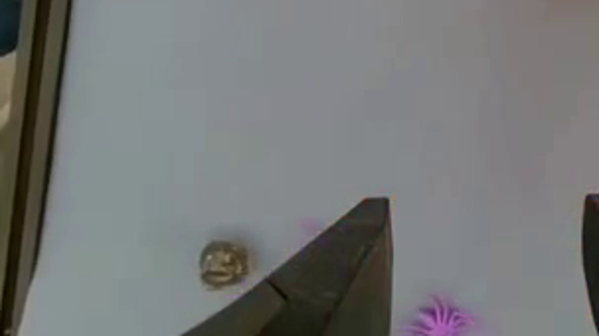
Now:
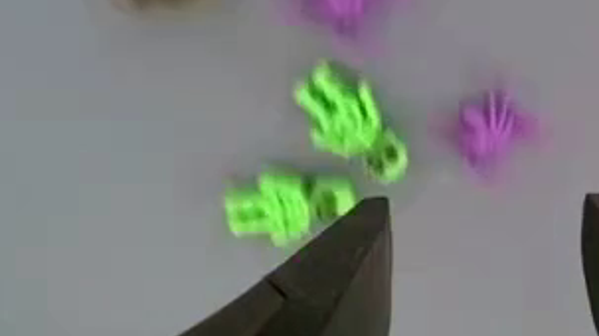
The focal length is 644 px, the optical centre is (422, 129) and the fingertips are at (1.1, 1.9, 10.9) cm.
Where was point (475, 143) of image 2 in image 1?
[431, 335]
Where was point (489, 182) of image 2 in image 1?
out of view
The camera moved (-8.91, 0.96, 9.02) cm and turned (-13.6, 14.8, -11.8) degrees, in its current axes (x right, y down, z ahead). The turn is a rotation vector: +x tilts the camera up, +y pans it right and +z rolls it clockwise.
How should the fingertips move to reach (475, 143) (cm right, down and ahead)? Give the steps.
Match in image 1: (431, 335)
Lens distortion: small
With the camera's turn undone = (431, 335) rotated by (13.6, -14.8, 11.8) degrees = (238, 161)
Parallax in x = 238 - 475 = -237 px
Pixels from centre = 238 - 422 = -184 px
Depth = (focal length * move right - pixels from centre * move ahead) / parallax = (644 * (-8.91) - (-184) * 9.02) / (-237) = (-5738.04 - (-1659.68)) / (-237) = -4078.36 / (-237) = 17.2 cm
Right of the camera = (x - centre x) * depth / focal length = (475 - 422) * 17.2 / 644 = 1.4 cm
Down from the camera = (y - centre y) * depth / focal length = (143 - 129) * 17.2 / 644 = 0.4 cm
Offset = (right, down, depth) - fingertips = (1.4, 0.4, 17.2) - (1.1, 1.9, 10.9) = (0.3, -1.5, 6.3) cm
Between the fingers? no
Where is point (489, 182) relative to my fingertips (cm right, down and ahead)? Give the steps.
Match in image 1: out of view, so can't triangulate
Depth by eye ~ 18.1 cm
Right of the camera = (x - centre x) * depth / focal length = (489 - 422) * 18.1 / 644 = 1.9 cm
Down from the camera = (y - centre y) * depth / focal length = (182 - 129) * 18.1 / 644 = 1.5 cm
Offset = (right, down, depth) - fingertips = (1.9, 1.5, 18.1) - (1.1, 1.9, 10.9) = (0.8, -0.4, 7.2) cm
Between the fingers? no
